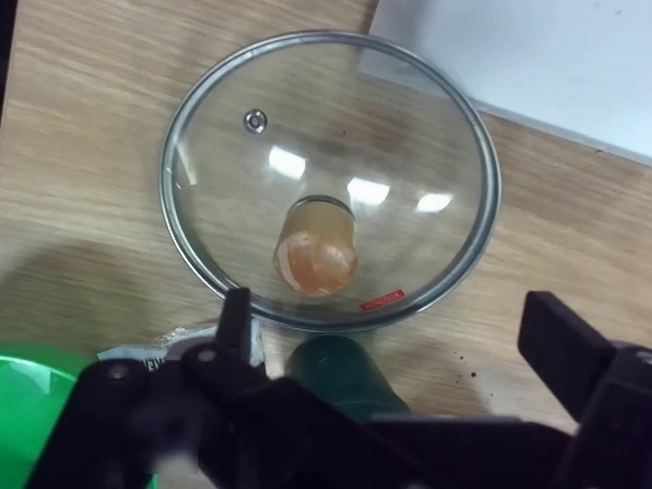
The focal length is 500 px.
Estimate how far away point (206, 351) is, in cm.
11.5
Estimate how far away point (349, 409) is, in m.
0.24
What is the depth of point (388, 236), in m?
0.31
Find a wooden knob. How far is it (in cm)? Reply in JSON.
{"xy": [316, 253], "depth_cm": 22.0}
